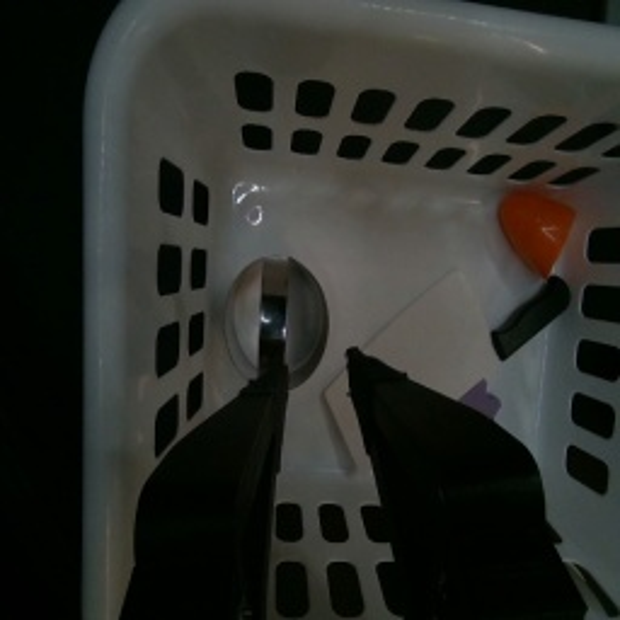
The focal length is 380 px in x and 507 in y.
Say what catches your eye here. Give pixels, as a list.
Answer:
- round metal cookie cutter (272, 316)

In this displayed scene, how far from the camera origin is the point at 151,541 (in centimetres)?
6.9

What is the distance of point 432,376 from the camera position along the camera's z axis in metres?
0.24
